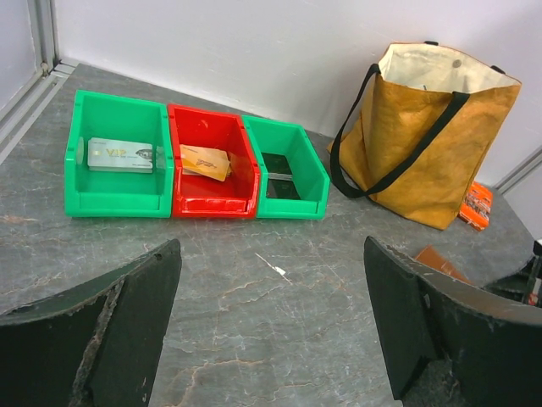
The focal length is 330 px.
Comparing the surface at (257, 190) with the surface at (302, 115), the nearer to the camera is the surface at (257, 190).
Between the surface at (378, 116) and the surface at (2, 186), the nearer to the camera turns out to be the surface at (2, 186).
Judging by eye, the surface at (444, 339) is 3.1 inches from the camera.
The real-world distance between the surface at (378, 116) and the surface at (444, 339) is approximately 20.8 inches.
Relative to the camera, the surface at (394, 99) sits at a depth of 20.6 inches.
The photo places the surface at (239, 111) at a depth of 29.4 inches.
